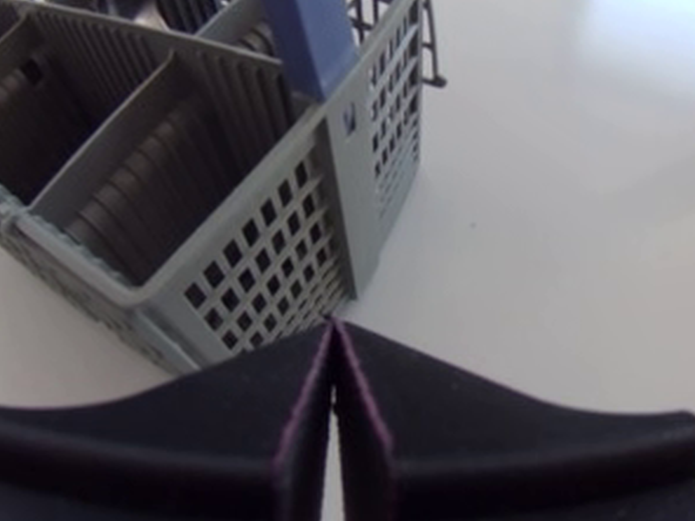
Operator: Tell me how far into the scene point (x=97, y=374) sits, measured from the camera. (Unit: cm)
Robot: 22.2 centimetres
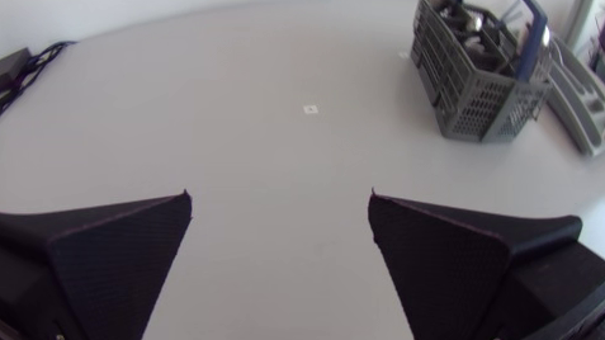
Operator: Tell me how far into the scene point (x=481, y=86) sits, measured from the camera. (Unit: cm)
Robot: 28.3 centimetres
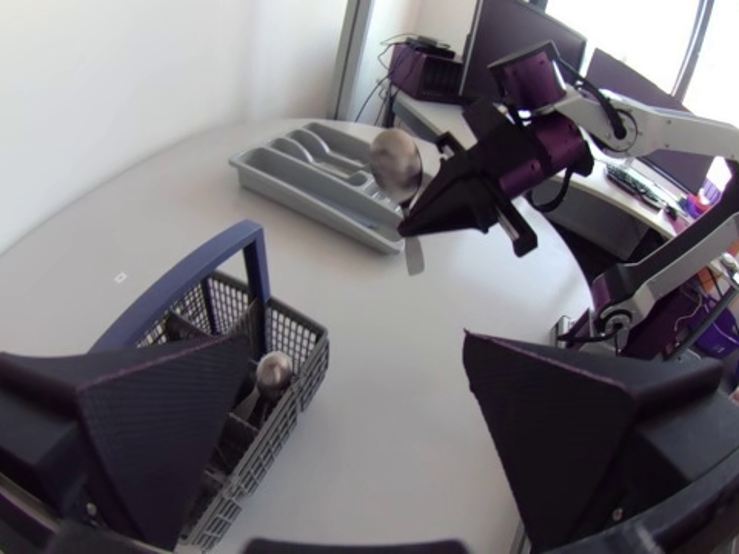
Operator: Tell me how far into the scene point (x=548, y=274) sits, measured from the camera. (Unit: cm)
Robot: 63.3 centimetres
